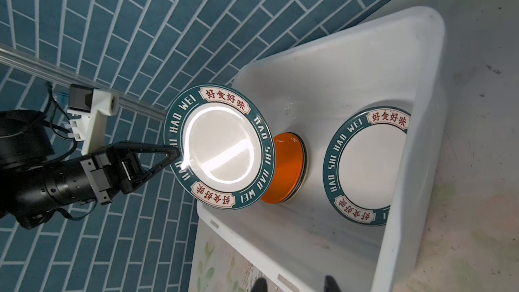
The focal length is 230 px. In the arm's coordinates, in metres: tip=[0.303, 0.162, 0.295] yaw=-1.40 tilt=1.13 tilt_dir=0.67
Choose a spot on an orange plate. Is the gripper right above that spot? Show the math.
Orange plate: at (289, 145)
Spot straight below the gripper: (457, 280)
Gap right in the picture ≈ -0.236 m
Gap up in the picture ≈ 0.246 m
Picture right, in the arm's axes = (cos(yaw), sin(yaw)) = (cos(-1.40), sin(-1.40)) = (0.170, -0.985)
Picture up, in the arm's axes = (-sin(yaw), cos(yaw)) = (0.985, 0.170)
Move = gap right × picture right + gap up × picture up = -0.236 × (0.170, -0.985) + 0.246 × (0.985, 0.170) = (0.202, 0.274) m
Target = tip + move = (0.303, 0.162) + (0.202, 0.274) = (0.505, 0.436) m
Length of the move = √(0.202² + 0.274²) = 0.340 m
Lined up (within 0.02 m)? 0.340 ≥ 0.02, so no
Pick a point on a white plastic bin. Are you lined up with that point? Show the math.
White plastic bin: at (372, 64)
Spot straight below the gripper: (457, 280)
Gap right in the picture ≈ -0.012 m
Gap up in the picture ≈ 0.267 m
Picture right, in the arm's axes = (cos(yaw), sin(yaw)) = (cos(-1.40), sin(-1.40)) = (0.170, -0.985)
Picture up, in the arm's axes = (-sin(yaw), cos(yaw)) = (0.985, 0.170)
Move = gap right × picture right + gap up × picture up = -0.012 × (0.170, -0.985) + 0.267 × (0.985, 0.170) = (0.261, 0.057) m
Target = tip + move = (0.303, 0.162) + (0.261, 0.057) = (0.564, 0.219) m
Length of the move = √(0.261² + 0.057²) = 0.267 m
Lined up (within 0.02 m)? 0.267 ≥ 0.02, so no
